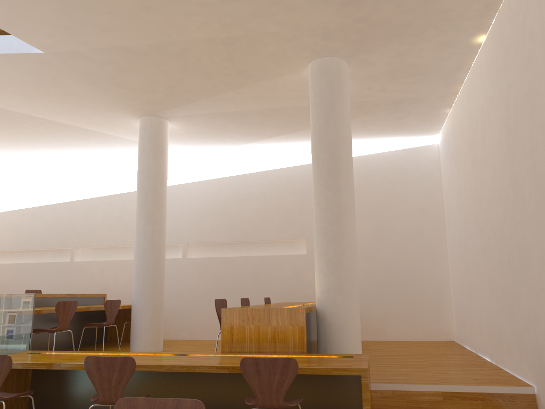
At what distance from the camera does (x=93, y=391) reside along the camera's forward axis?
430 cm

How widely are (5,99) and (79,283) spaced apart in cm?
359

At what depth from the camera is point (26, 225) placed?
9.05 metres

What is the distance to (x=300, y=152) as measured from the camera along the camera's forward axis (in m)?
8.32

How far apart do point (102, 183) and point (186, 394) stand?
5.86 meters

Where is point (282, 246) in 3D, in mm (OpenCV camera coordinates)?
(180, 733, 8176)

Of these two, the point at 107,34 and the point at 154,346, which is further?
the point at 154,346

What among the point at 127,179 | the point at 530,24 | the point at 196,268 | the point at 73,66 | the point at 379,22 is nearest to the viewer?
the point at 530,24

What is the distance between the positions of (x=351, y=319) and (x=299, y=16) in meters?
2.82

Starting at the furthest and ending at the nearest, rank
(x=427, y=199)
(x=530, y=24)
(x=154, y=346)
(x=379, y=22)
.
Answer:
(x=427, y=199)
(x=154, y=346)
(x=379, y=22)
(x=530, y=24)

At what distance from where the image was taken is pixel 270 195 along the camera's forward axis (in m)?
8.16

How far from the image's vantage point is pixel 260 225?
811 centimetres

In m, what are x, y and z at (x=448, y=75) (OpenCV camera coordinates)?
(2.00, -1.47, 5.38)

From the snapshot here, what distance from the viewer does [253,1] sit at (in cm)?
403

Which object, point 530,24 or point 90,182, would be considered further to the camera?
point 90,182

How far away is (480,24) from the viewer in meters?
4.28

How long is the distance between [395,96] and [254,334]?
357 cm

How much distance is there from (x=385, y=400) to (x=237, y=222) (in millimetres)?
4811

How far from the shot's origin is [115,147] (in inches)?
324

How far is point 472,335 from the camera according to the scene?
5.85 metres

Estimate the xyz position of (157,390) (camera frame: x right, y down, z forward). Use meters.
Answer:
(-1.02, 1.64, 4.18)

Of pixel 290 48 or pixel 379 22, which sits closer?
pixel 379 22

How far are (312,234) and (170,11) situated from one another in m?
4.57
